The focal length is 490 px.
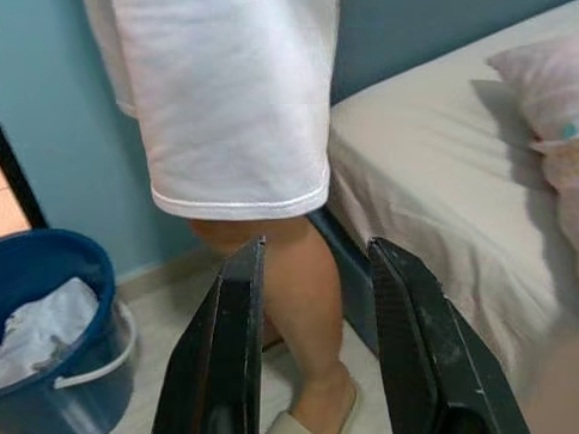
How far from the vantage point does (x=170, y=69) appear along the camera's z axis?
0.360 metres

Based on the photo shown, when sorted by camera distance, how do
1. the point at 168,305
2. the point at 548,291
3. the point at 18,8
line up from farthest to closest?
the point at 168,305 → the point at 18,8 → the point at 548,291

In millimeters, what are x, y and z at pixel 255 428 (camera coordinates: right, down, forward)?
(-5, 33, 77)

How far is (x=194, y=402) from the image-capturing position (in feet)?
0.229

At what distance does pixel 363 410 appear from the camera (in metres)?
0.858

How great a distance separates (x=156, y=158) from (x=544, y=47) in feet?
1.809

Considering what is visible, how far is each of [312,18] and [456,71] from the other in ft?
1.841

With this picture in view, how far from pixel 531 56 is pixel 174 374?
2.388 ft

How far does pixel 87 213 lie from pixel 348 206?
0.455m

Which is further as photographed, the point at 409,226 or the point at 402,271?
the point at 409,226

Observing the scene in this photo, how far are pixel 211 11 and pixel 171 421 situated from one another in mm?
324

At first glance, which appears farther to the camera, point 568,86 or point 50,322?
point 50,322

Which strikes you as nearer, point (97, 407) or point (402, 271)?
point (402, 271)

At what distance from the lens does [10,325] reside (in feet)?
2.608

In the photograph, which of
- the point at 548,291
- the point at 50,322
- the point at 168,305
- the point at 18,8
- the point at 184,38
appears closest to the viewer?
the point at 184,38

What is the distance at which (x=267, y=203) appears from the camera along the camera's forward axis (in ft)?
1.381

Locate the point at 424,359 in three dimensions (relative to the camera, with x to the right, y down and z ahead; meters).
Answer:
(0.021, 0.022, 0.076)

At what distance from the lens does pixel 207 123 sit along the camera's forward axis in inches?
15.13

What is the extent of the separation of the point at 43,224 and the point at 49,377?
30.2 centimetres

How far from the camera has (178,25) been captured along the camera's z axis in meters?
0.342

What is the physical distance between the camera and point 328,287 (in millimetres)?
597

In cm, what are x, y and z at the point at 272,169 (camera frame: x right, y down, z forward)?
(-1.5, -4.0, 40.5)

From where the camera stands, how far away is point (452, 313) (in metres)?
0.084
